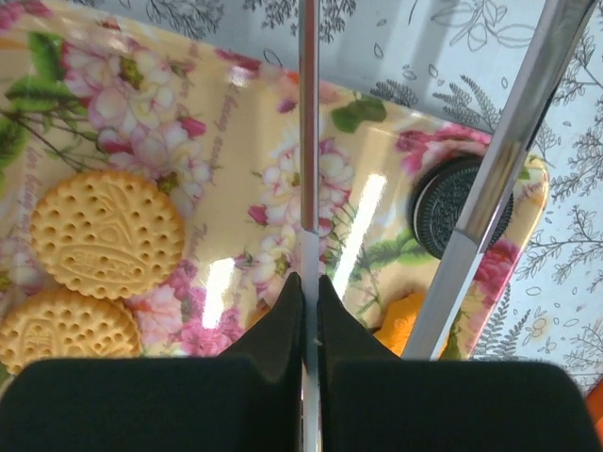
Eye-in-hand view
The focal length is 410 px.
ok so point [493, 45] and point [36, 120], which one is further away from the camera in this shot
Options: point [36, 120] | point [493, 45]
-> point [493, 45]
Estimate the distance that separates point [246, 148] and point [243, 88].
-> 21 mm
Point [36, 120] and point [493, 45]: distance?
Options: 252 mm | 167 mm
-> 167 mm
